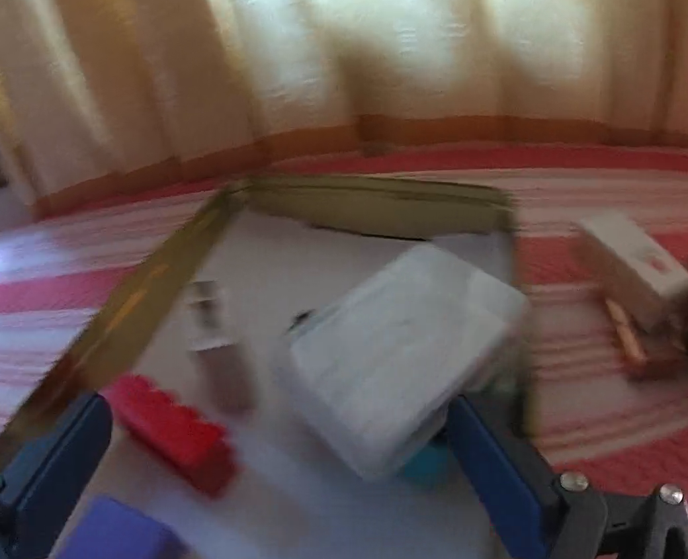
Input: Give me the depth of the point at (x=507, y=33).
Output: 337 millimeters.
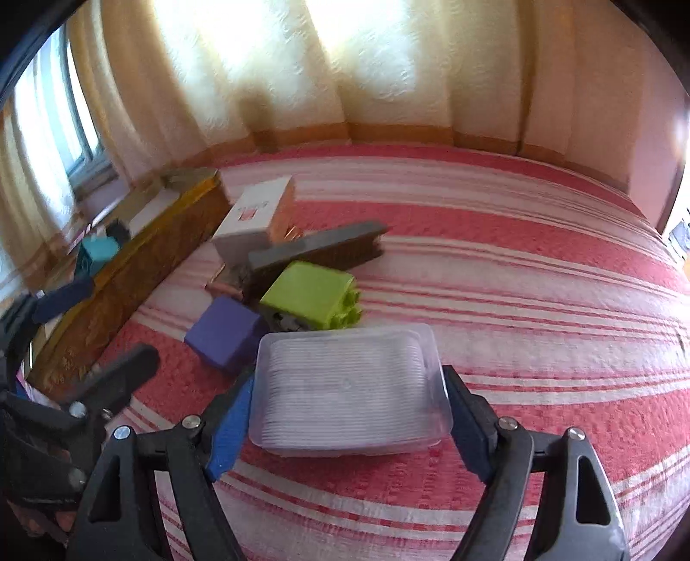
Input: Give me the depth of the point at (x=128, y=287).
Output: 168 millimeters.
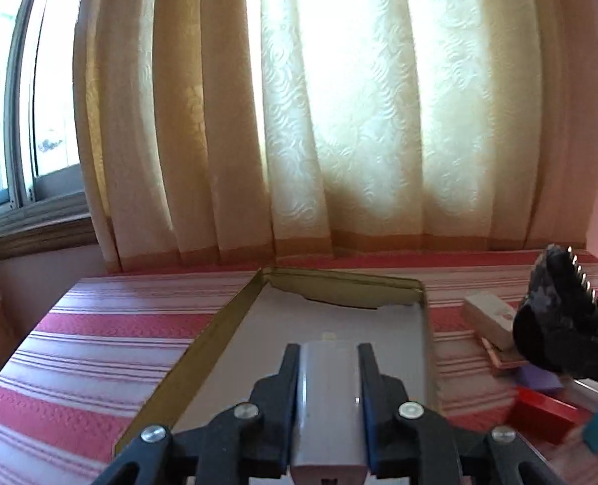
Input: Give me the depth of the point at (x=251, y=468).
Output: 61 millimeters.
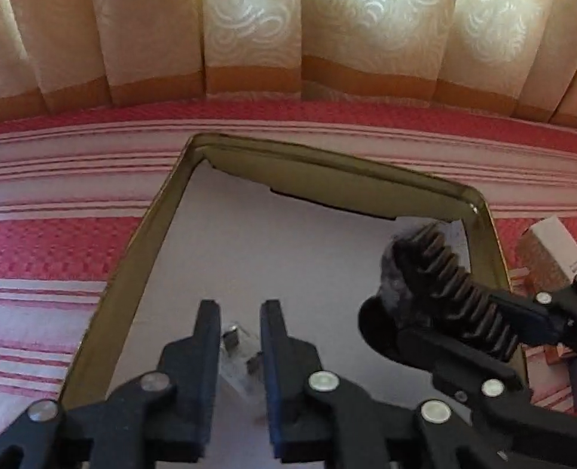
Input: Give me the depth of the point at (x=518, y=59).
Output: 344 millimeters.
